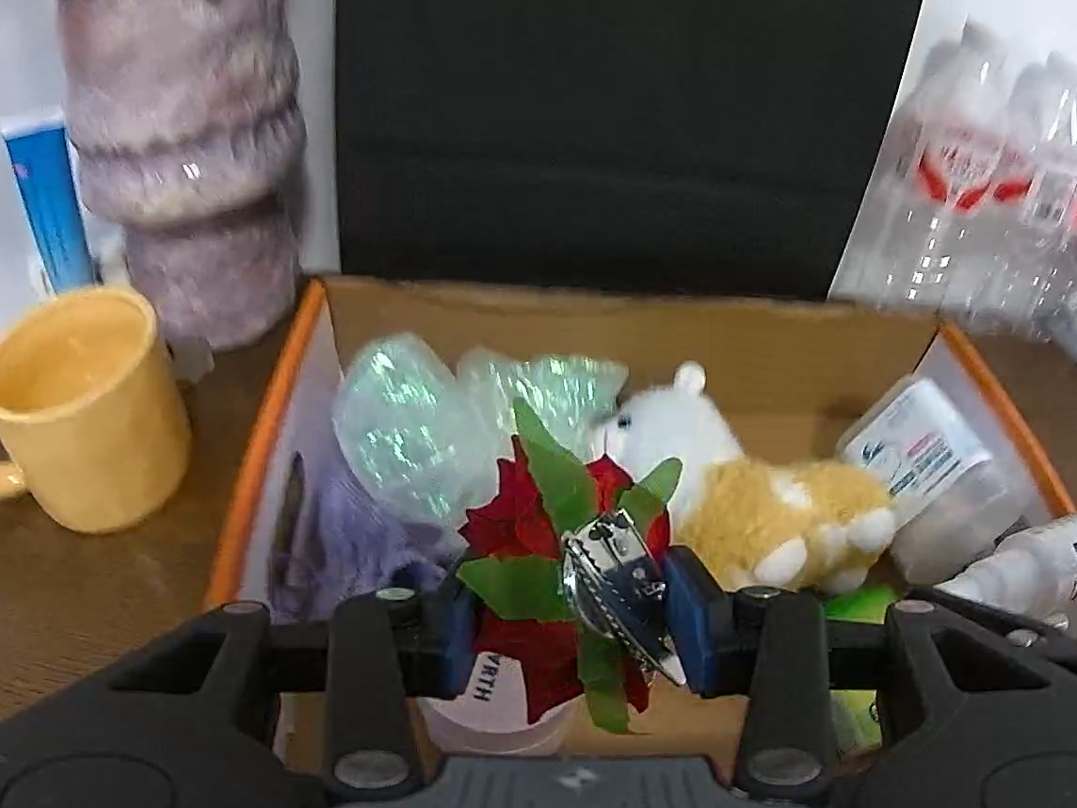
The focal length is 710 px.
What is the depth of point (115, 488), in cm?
26.1
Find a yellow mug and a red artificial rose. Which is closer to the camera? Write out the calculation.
Yellow mug: pixel (81, 401), depth ≈ 23.0 cm
Red artificial rose: pixel (510, 525), depth ≈ 13.4 cm
Depths: 13.4 < 23.0
Closer to the camera: red artificial rose
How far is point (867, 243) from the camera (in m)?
0.461
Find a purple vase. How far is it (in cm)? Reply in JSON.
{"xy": [186, 125], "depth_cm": 26.9}
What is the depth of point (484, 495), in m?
0.246
